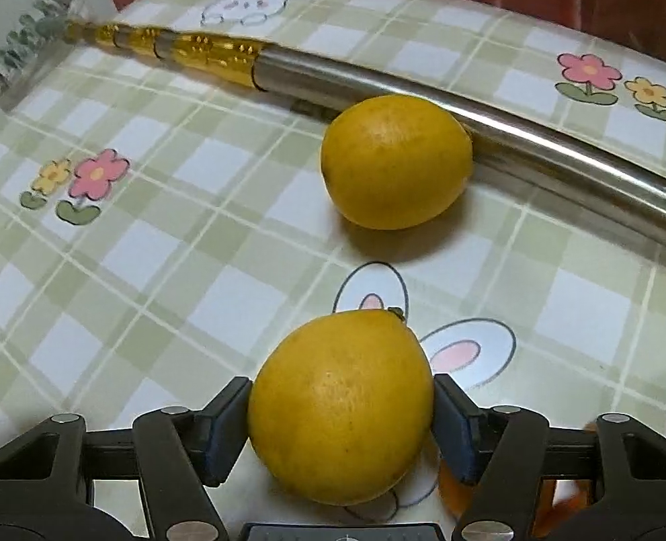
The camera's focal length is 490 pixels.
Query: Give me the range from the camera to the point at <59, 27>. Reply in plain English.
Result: Roughly 39.4 cm.
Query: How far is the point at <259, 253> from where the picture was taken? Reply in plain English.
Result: The point at <259, 253> sits about 22.8 cm away.
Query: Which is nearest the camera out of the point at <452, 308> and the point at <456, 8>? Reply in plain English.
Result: The closer one is the point at <452, 308>.
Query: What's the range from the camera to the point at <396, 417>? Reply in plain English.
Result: Looks like 11.8 cm.
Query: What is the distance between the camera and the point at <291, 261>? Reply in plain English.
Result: It's about 22.3 cm away.
